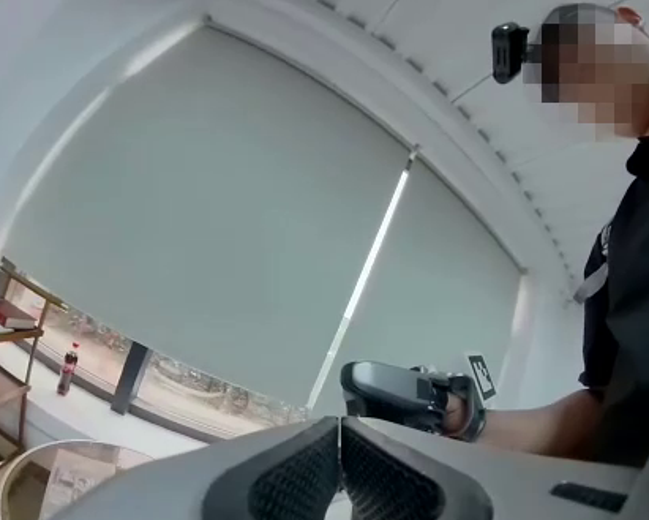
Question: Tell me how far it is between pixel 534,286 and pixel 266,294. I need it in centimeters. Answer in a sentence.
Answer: The real-world distance between pixel 534,286 and pixel 266,294 is approximately 250 cm.

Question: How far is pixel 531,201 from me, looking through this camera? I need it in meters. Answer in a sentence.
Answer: In this image, the depth of pixel 531,201 is roughly 1.74 m.

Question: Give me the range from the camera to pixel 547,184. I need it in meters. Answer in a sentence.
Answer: The z-distance from the camera to pixel 547,184 is 1.52 m.

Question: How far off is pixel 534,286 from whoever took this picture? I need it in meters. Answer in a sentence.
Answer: The distance from the camera to pixel 534,286 is 1.90 m.

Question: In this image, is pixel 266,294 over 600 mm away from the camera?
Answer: yes

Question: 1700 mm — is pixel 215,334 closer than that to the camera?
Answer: yes

